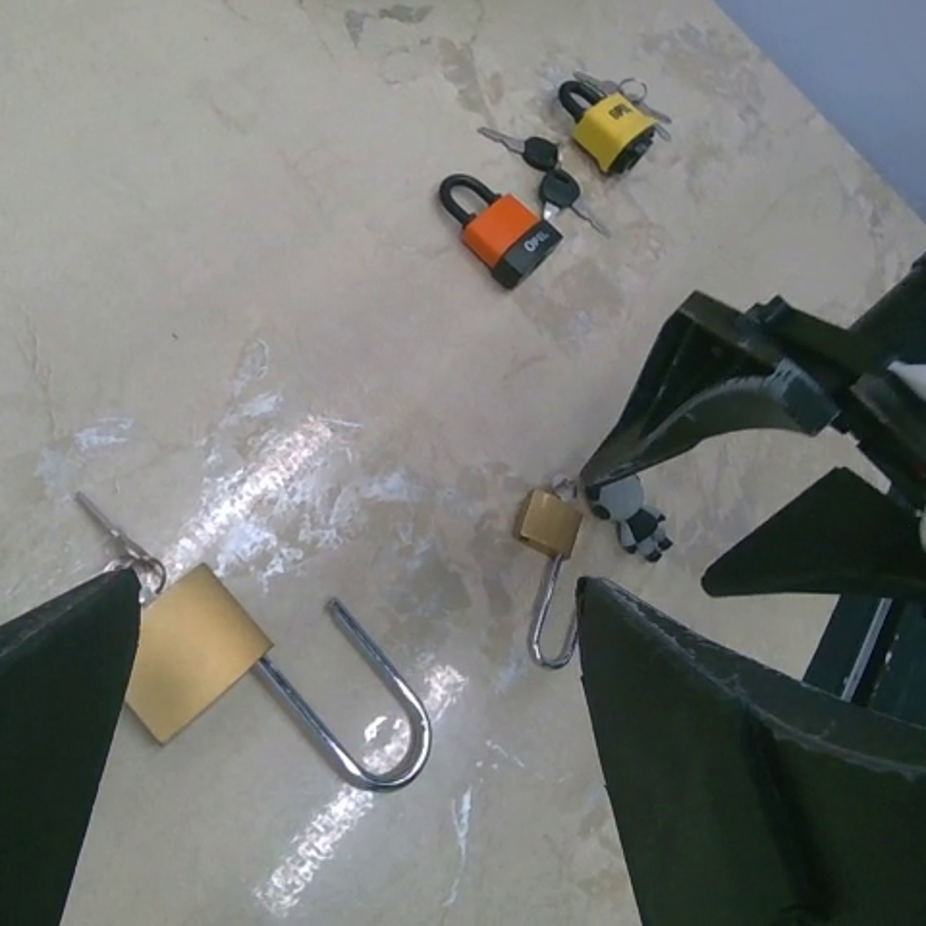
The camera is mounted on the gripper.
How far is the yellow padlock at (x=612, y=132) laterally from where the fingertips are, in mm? Right by 145 mm
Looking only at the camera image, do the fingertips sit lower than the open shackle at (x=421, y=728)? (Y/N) N
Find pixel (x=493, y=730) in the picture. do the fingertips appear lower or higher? Higher
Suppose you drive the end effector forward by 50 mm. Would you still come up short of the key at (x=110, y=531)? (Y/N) Y
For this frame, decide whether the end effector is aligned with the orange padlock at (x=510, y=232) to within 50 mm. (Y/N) N
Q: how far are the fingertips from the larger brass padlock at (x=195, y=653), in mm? 161 mm
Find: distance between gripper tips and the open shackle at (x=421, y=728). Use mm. 196 mm
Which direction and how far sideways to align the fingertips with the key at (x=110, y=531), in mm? Left by 107 mm
